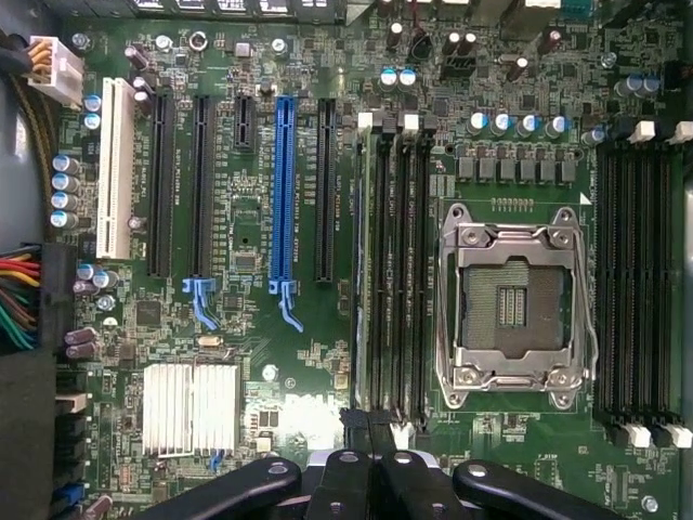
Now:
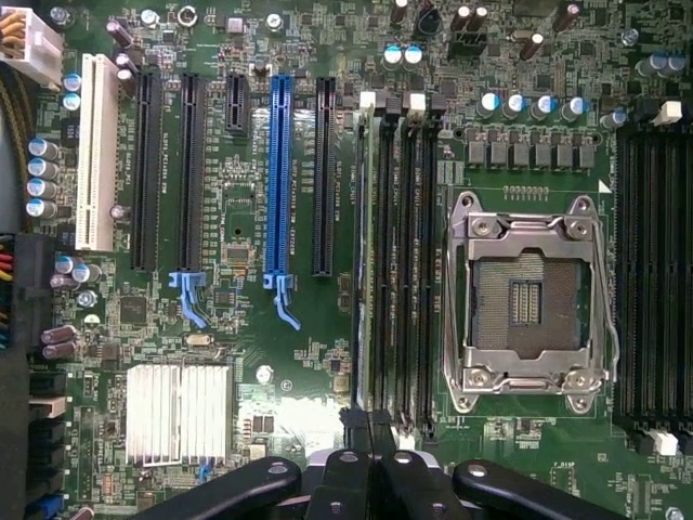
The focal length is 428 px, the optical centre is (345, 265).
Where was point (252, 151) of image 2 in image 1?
[258, 166]
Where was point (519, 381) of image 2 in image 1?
[505, 379]
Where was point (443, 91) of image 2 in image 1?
[435, 110]
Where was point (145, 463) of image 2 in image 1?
[160, 454]
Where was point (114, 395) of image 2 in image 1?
[130, 392]
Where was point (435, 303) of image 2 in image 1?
[428, 307]
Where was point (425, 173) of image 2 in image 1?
[418, 187]
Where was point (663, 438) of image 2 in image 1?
[637, 431]
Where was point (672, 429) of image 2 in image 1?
[646, 423]
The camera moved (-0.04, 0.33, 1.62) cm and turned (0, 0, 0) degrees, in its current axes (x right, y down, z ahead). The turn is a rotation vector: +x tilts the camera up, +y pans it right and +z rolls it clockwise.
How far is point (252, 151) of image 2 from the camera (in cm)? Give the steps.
In image 1: (258, 166)
Lens distortion: small
Corrected for the turn = (258, 166) rotated by (0, 0, 0) degrees = (258, 166)
Disparity in y = 166 − 151 = 15 px
Pixels from centre = 166 − 265 = -99 px
Depth = (focal length × move down − pixels from centre × move ahead) / disparity = (428 × 0.33 − (-99) × 1.62) / 15 = (141.24 − (-160.38)) / 15 = 301.62 / 15 = 20.1 cm
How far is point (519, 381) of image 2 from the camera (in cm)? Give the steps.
In image 1: (505, 379)
Lens distortion: small
Corrected for the turn = (505, 379) rotated by (0, 0, 0) degrees = (505, 379)
Disparity in x = 505 − 519 = -14 px
Pixels from centre = 505 − 345 = 160 px
Depth = (focal length × move right − pixels from centre × move ahead) / disparity = (428 × (-0.04) − 160 × 1.62) / (-14) = (-17.12 − 259.2) / (-14) = -276.32 / (-14) = 19.7 cm
